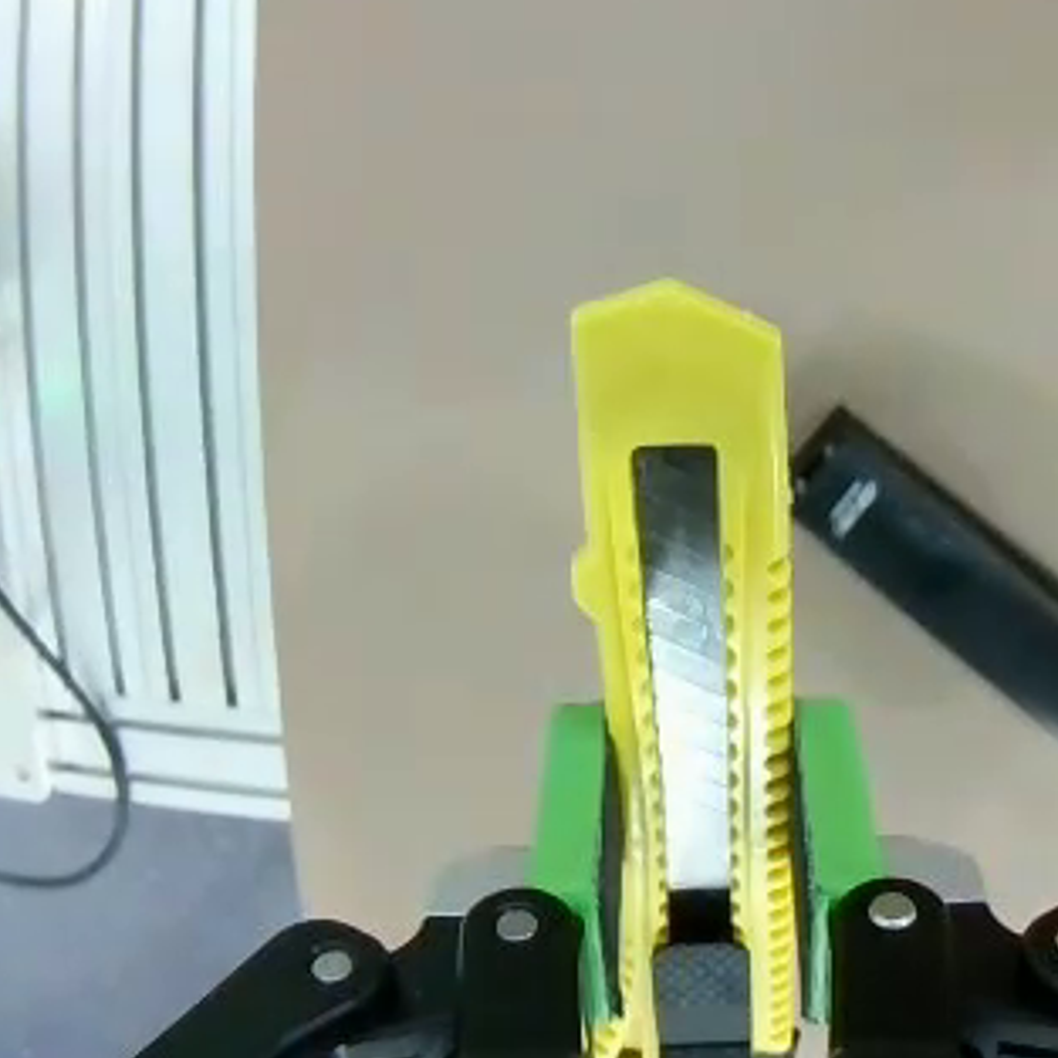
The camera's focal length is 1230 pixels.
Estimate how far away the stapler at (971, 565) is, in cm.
34.3
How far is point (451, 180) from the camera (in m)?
0.353
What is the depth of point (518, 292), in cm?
36.0
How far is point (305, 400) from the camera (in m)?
0.370
